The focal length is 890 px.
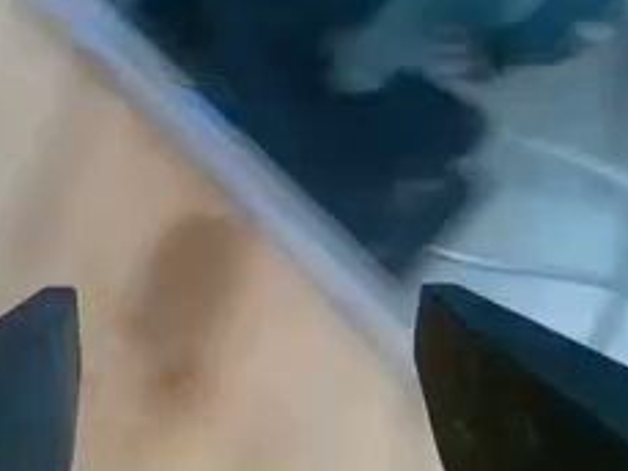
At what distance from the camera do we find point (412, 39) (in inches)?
6.75

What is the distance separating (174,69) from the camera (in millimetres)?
139

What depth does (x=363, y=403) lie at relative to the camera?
15.4 centimetres

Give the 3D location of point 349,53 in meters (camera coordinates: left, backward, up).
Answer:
(-0.006, -0.161, 0.033)

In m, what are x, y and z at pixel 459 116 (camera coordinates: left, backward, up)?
(-0.027, -0.176, 0.023)

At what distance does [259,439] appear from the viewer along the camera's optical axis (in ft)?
0.458

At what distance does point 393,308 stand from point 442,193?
0.97 inches

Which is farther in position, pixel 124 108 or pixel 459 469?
pixel 124 108

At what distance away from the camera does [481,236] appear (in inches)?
6.86

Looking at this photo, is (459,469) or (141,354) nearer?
(459,469)

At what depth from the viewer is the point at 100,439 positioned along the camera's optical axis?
0.123 meters

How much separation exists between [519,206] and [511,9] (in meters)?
0.044

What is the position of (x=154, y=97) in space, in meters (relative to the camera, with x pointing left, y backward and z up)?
(0.025, -0.137, 0.022)

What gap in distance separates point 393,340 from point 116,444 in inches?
2.19

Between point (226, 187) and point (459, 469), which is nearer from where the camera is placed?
point (459, 469)

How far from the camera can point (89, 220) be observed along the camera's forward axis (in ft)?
0.423

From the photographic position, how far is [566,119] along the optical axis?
199 mm

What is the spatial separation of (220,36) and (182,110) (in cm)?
1.6

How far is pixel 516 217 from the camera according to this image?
182mm

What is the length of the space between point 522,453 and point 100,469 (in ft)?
0.204
